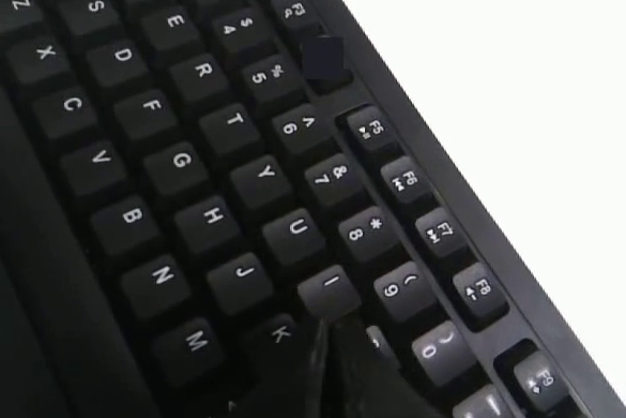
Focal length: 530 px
would 0.024m of forward travel leave the gripper short of the keyboard at pixel [189, 193]
Yes.
If the end effector should aim straight at the keyboard at pixel [189, 193], what in-plane move is needed? (in m)
0.038m left, 0.033m up.
